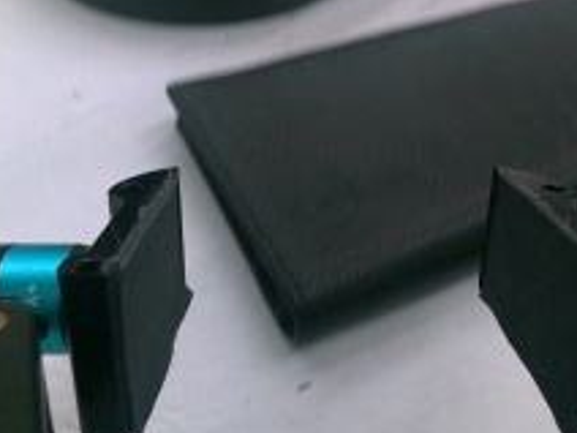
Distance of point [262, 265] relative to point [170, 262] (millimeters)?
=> 54 millimeters
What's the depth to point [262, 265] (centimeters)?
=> 15.0 centimeters
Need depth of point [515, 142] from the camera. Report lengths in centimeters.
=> 17.8 centimeters
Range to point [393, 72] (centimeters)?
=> 19.8 centimeters
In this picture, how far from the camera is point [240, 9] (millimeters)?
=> 235 millimeters
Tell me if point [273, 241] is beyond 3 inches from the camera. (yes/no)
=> yes
